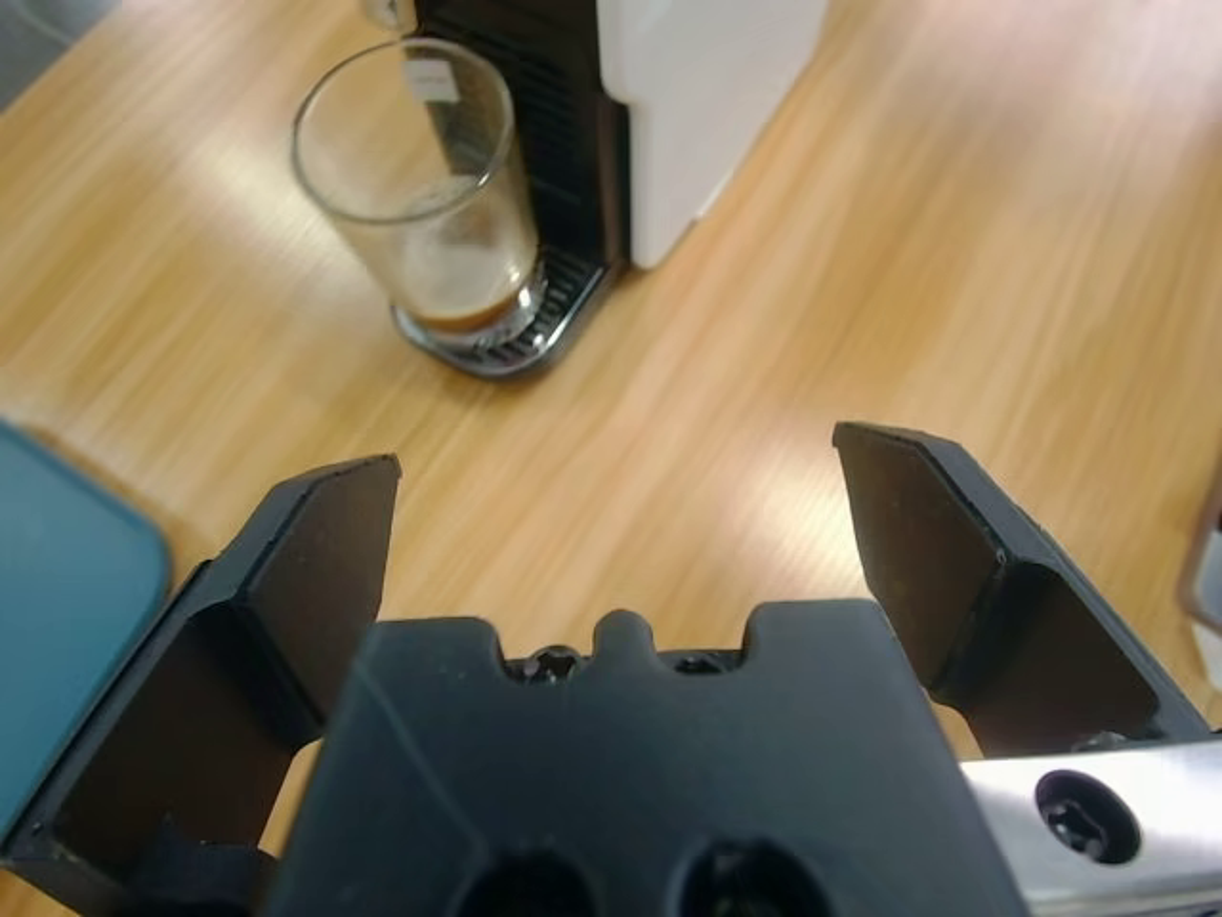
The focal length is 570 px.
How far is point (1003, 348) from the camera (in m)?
0.265
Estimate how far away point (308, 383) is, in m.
0.270
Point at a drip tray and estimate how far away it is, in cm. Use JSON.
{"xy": [579, 281], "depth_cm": 25.2}
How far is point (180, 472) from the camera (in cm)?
25.9
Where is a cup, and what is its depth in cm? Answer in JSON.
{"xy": [405, 134], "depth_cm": 21.2}
